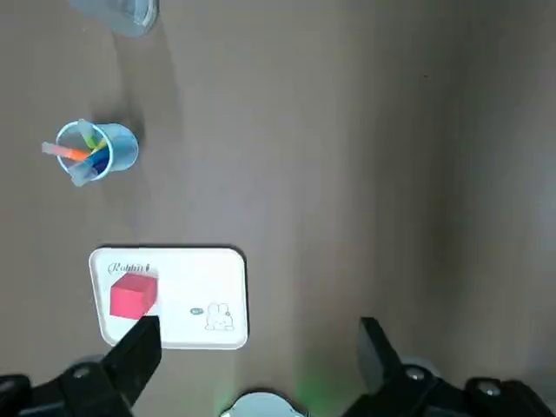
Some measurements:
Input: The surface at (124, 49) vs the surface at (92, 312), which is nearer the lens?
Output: The surface at (124, 49)
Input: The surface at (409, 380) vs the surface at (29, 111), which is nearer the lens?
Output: The surface at (409, 380)
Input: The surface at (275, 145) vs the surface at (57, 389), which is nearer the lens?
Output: The surface at (57, 389)
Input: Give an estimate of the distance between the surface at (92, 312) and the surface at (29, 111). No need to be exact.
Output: Roughly 40 centimetres
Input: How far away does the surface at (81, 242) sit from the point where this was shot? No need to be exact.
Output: Roughly 65 centimetres
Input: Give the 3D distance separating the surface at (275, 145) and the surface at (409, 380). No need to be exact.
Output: Roughly 52 centimetres
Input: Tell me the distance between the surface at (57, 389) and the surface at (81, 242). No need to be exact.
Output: Roughly 65 centimetres
